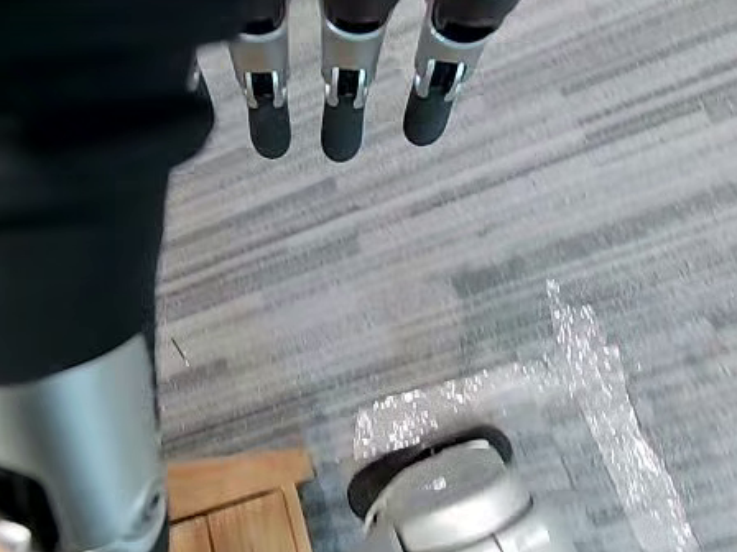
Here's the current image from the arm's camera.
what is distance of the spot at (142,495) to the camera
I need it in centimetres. 7.4
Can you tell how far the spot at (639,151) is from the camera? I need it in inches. 26.9
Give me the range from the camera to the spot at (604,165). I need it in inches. 26.9
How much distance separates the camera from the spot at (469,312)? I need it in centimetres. 66.1
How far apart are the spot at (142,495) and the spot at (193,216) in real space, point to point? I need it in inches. 27.7
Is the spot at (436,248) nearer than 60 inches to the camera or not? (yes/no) Yes
